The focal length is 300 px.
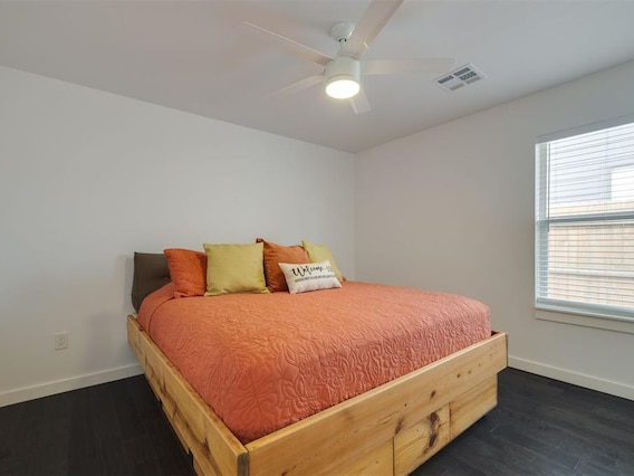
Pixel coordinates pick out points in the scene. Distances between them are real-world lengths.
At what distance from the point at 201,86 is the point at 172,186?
2.93 ft

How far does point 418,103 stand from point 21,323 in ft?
11.5

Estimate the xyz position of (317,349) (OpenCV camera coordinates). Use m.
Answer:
(0.00, 0.42, 1.15)

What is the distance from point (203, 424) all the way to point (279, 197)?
263 cm

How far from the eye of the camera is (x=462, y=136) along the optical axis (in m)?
3.05

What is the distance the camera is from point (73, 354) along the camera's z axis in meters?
2.25

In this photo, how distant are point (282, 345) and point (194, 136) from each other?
2.43 metres

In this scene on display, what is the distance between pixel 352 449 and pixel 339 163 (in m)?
3.43

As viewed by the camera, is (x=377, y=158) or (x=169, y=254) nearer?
(x=169, y=254)

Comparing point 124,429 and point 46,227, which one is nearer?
point 124,429

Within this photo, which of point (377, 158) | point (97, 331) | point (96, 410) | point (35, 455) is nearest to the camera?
point (35, 455)

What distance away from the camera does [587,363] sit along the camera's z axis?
231 centimetres

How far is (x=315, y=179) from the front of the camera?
12.4 ft

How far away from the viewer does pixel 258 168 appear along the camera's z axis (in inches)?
129

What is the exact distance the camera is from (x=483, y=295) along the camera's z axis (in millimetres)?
2918

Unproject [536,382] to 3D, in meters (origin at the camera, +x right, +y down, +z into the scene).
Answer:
(1.70, 1.12, 2.38)

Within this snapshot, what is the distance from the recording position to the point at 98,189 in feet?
7.80

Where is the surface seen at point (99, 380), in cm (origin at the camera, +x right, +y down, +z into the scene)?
(-167, 109, 232)

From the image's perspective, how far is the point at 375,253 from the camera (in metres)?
3.92

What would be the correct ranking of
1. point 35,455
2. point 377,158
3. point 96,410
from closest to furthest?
1. point 35,455
2. point 96,410
3. point 377,158

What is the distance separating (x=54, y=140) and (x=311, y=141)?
2.42 meters

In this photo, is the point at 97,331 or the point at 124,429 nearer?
the point at 124,429

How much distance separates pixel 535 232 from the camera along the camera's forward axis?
259 centimetres
